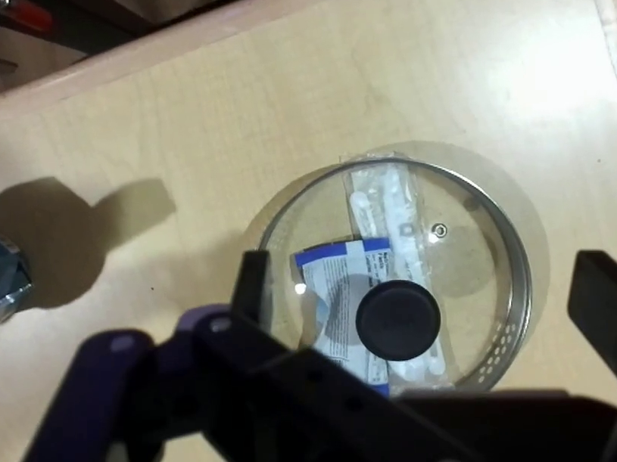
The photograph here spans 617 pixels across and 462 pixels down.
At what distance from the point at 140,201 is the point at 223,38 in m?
0.139

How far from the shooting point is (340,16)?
40.5 cm

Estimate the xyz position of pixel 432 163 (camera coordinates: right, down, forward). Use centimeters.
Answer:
(8.9, -4.8, 39.5)

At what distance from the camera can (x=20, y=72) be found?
3.903 ft

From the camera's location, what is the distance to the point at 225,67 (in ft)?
1.358

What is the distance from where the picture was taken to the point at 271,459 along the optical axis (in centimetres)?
10.0

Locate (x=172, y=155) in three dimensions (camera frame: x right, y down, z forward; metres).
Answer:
(-0.103, -0.058, 0.425)

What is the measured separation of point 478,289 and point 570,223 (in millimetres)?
87

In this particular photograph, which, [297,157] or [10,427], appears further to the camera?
[10,427]

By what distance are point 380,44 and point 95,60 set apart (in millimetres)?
213

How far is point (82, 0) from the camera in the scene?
2.216 feet

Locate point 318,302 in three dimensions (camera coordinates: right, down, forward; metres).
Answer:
(0.008, 0.056, 0.431)

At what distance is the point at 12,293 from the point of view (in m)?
0.347

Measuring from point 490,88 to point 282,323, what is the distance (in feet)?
0.790

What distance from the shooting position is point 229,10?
408 millimetres

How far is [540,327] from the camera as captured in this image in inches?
17.25

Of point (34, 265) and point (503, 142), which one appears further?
point (34, 265)

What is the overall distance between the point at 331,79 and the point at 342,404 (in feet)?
1.167

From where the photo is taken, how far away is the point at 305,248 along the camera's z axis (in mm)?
433

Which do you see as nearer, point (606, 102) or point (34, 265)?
point (606, 102)

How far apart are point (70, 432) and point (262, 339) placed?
38mm
